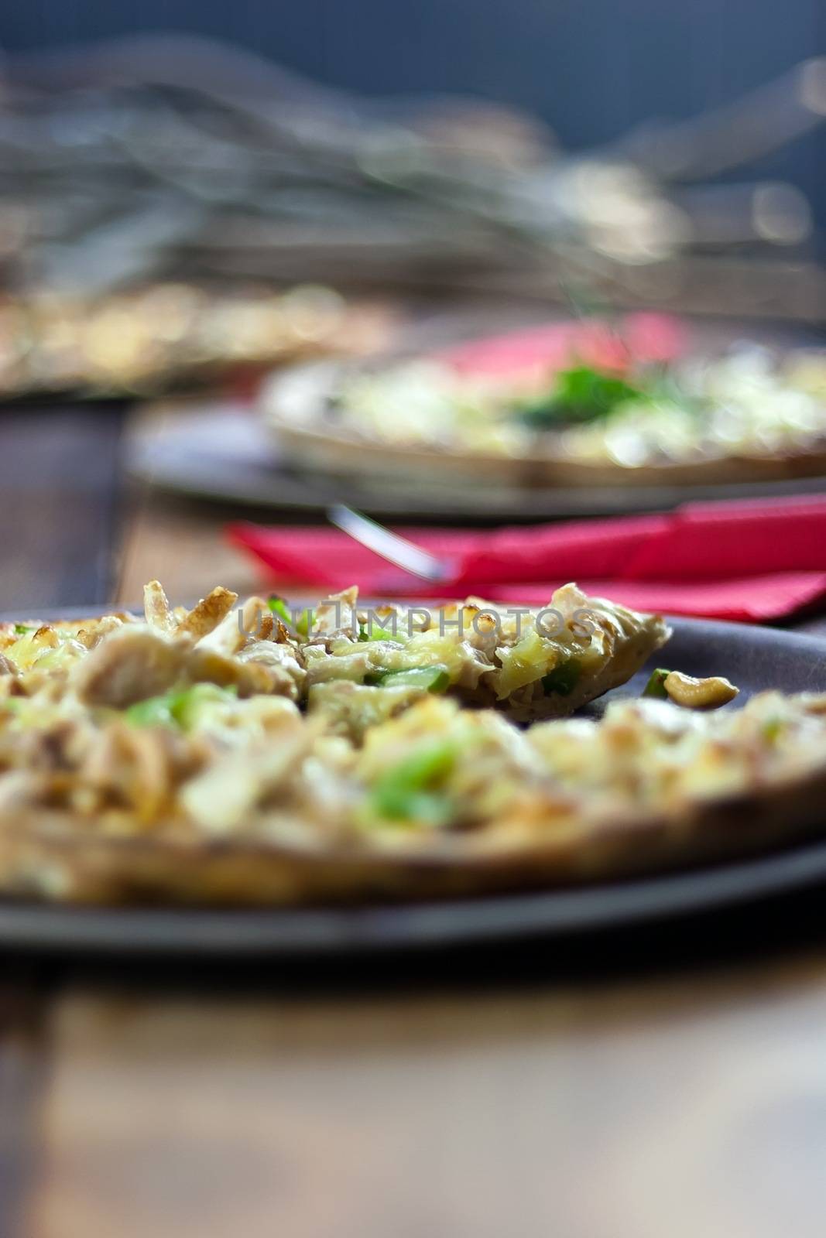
front-most of the red napkin seen at (572, 346), the green herb garnish seen at (578, 398) - the green herb garnish
lens-to-chicken piece seen at (130, 666) distance - 57.7 cm
the spot at pixel (385, 1010) z distance from camera - 51.9 cm
depth of the spot at pixel (137, 922) - 51.6 cm
the spot at pixel (476, 988) distance from lens - 52.2 cm
Euclidean the chicken piece seen at (130, 666)–the spot at pixel (476, 988) - 11.7 cm
the spot at pixel (722, 970) camera distance - 52.9 cm
